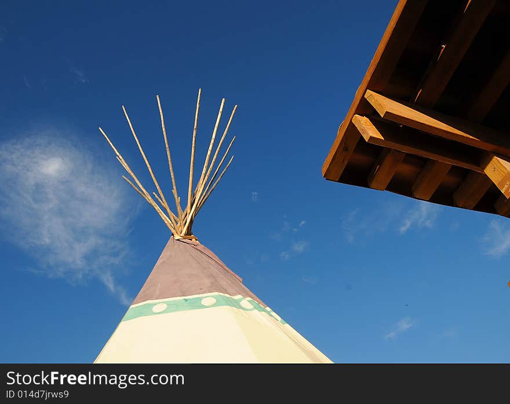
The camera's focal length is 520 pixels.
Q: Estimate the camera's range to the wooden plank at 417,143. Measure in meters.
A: Roughly 4.349 m.
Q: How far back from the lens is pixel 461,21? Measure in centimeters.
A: Roughly 390.2 cm.
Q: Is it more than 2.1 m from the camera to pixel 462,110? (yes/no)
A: Yes
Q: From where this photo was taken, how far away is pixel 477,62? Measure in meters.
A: 4.169 m, roughly.
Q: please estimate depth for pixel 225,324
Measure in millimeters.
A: Pixel 225,324 sits about 6067 mm away.
